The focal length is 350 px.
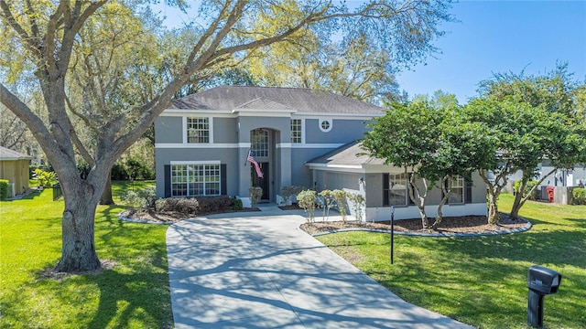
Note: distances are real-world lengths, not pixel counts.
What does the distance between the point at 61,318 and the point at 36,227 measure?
9246 mm

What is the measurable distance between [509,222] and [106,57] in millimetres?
19080

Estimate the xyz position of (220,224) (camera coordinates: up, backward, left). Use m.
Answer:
(-2.29, -13.36, 2.78)

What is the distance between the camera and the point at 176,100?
58.9 ft

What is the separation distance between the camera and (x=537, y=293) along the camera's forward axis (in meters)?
5.18

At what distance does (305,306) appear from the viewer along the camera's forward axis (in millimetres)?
6027

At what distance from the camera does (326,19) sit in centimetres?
1012

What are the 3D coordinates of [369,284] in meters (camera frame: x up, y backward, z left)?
(-2.45, -7.10, -1.55)

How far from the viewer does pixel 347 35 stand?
10.7 m

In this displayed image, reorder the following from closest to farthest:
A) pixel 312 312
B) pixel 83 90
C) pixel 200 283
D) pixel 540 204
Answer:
pixel 312 312
pixel 200 283
pixel 83 90
pixel 540 204

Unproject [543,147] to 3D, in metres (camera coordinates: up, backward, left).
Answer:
(0.55, -11.39, -8.17)

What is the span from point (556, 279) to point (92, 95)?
61.6ft

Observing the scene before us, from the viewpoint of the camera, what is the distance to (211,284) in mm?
7109

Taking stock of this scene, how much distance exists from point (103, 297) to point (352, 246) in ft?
20.7

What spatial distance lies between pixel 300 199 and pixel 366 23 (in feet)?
20.8

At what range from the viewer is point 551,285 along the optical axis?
4992 mm

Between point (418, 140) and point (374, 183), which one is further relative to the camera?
point (374, 183)

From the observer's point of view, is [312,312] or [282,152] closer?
[312,312]

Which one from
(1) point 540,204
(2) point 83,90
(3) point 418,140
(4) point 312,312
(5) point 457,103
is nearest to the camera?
(4) point 312,312

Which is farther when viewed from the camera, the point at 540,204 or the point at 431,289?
the point at 540,204

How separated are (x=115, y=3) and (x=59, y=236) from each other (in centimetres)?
751

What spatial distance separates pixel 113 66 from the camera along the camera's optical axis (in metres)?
17.4

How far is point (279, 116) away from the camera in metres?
17.9
